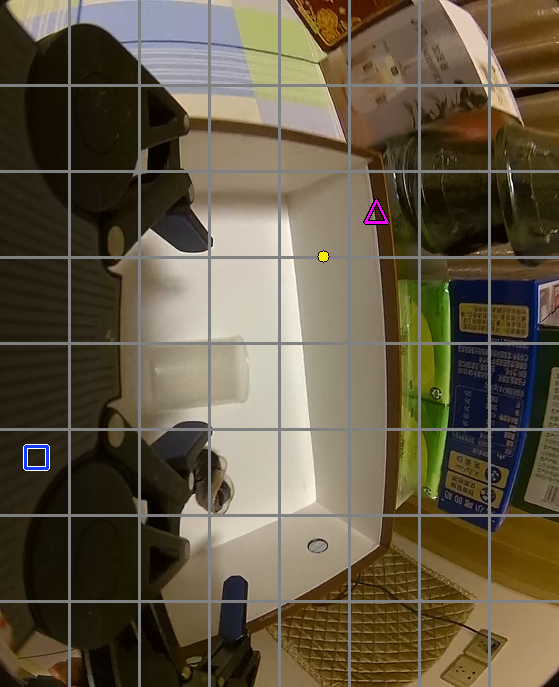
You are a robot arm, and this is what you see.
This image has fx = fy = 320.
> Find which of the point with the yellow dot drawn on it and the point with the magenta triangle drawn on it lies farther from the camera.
point with the yellow dot drawn on it
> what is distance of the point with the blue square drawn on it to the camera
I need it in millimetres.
38
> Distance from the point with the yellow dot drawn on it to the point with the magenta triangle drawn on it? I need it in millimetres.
67
